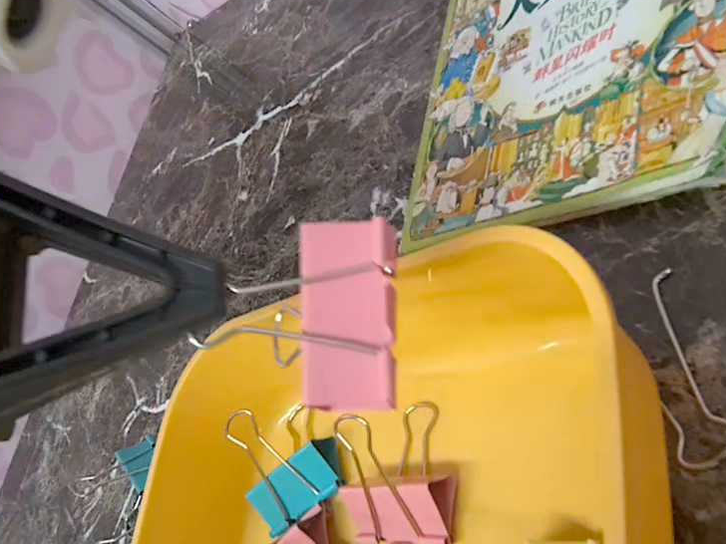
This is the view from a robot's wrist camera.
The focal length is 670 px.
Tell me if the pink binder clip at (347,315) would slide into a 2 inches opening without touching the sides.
Yes.
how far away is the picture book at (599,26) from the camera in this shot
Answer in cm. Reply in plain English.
The distance from the camera to the picture book at (599,26) is 31.9 centimeters.
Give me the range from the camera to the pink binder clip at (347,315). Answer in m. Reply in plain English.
The pink binder clip at (347,315) sits 0.196 meters from the camera.
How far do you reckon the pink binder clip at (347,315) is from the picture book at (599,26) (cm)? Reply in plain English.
The real-world distance between the pink binder clip at (347,315) and the picture book at (599,26) is approximately 20.8 centimeters.
